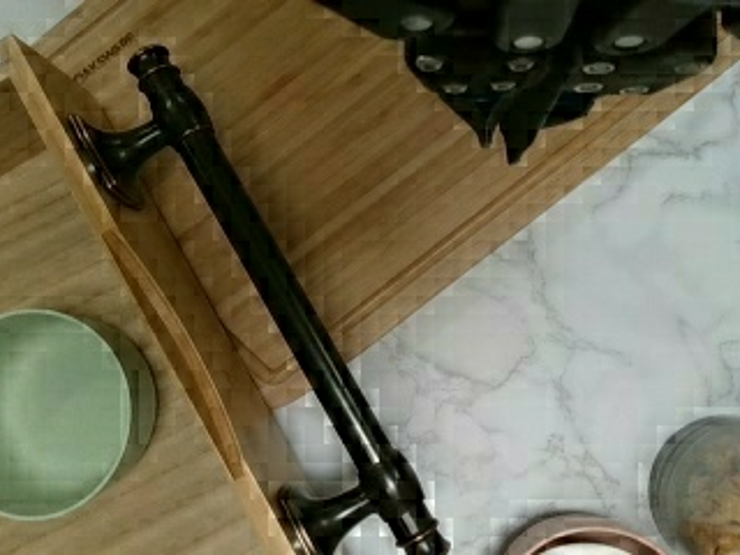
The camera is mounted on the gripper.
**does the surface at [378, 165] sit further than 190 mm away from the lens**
yep

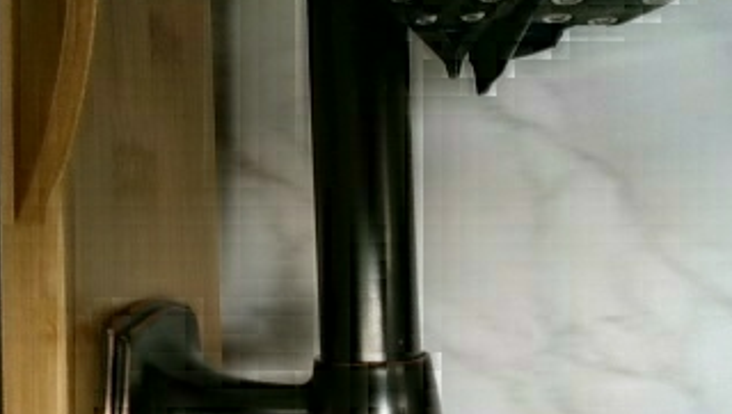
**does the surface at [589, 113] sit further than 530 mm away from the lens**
nope

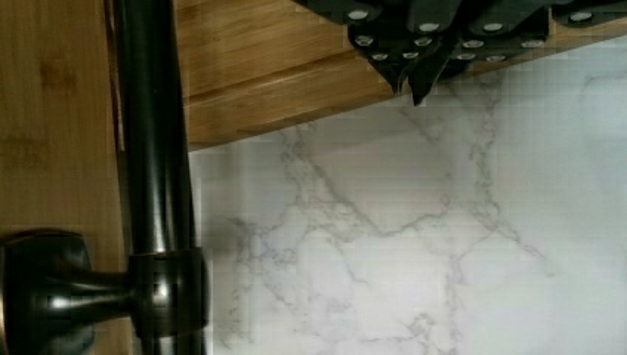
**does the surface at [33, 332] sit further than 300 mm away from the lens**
nope

